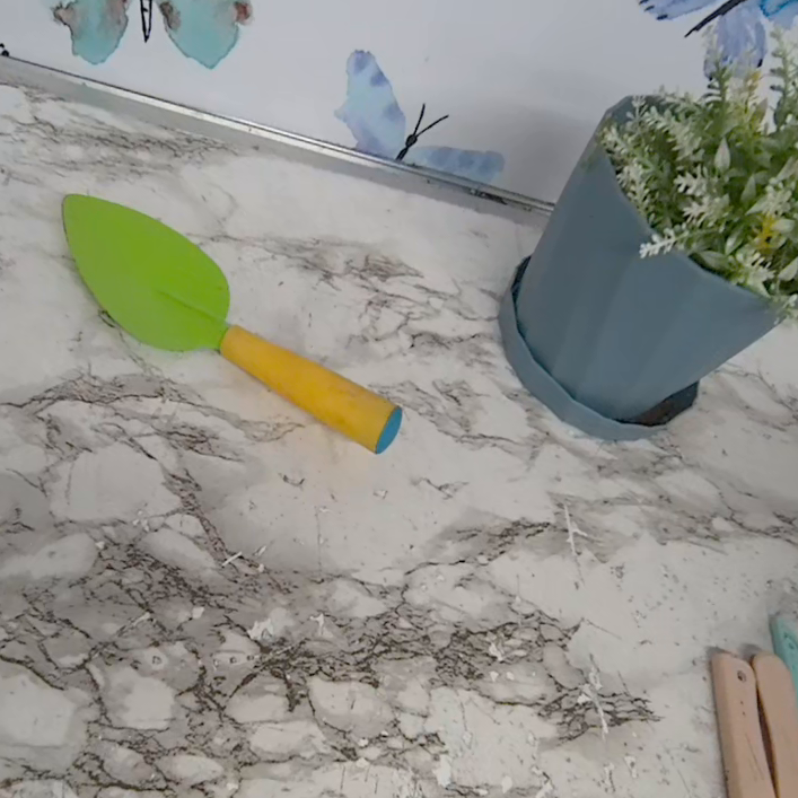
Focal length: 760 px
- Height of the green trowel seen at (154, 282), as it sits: 3.2 centimetres
